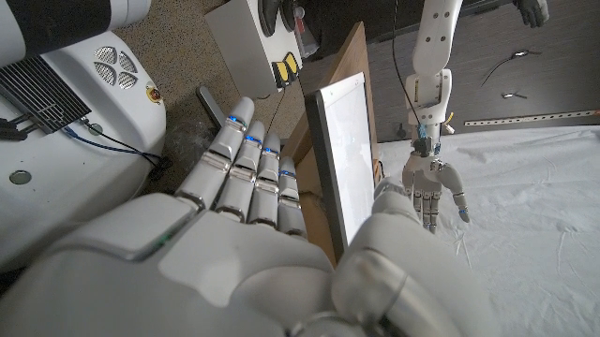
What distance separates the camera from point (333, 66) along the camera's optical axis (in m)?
0.457

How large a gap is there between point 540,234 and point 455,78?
142.1 cm

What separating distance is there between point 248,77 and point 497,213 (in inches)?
54.77

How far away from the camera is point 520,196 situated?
0.807m

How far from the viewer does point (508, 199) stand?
0.815m

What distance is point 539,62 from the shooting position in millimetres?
1460

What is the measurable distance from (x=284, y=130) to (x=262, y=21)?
0.845 meters

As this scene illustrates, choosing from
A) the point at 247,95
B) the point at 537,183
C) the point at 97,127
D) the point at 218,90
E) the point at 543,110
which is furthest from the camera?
the point at 543,110

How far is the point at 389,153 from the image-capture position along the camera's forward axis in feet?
3.857

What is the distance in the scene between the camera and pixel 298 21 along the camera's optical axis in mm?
1600

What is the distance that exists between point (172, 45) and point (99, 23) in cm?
95.5

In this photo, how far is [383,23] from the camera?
5.236ft

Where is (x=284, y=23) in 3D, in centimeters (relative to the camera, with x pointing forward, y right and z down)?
(138.4, -7.7, -92.2)

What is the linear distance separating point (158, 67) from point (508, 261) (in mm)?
1551

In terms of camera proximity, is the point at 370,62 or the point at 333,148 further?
the point at 370,62

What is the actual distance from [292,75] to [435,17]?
1.080m

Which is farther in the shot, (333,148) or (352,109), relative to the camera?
(352,109)

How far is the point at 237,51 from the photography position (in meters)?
1.248

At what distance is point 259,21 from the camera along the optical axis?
3.824ft

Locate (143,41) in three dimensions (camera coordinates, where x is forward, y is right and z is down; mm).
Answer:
(909, -666, -534)

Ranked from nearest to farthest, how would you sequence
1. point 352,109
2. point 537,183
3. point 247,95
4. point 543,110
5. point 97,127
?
point 352,109 → point 97,127 → point 537,183 → point 247,95 → point 543,110

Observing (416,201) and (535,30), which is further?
(535,30)

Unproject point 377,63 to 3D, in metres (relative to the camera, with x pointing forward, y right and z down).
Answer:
(1.820, 0.712, -0.894)
